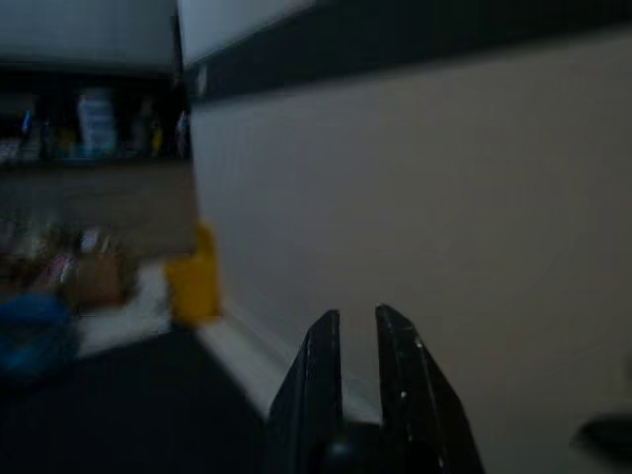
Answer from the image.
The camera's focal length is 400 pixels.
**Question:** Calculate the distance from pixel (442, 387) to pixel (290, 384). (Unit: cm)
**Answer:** 3.1 centimeters

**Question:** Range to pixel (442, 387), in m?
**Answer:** 0.080 meters

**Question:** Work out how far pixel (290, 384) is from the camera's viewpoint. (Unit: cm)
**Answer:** 8.4 centimeters

